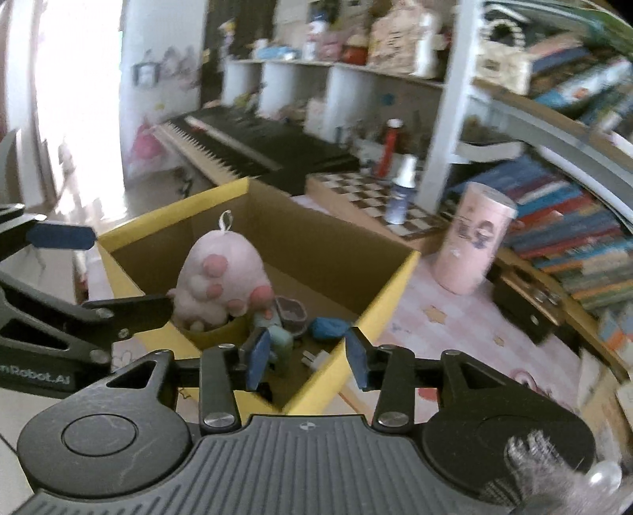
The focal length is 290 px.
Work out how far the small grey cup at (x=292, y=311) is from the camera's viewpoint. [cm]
31.9

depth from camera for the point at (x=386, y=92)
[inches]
33.7

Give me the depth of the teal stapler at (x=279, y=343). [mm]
248

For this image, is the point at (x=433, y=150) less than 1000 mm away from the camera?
Yep.

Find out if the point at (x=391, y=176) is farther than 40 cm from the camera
Yep.

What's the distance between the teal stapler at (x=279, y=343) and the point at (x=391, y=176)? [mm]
591

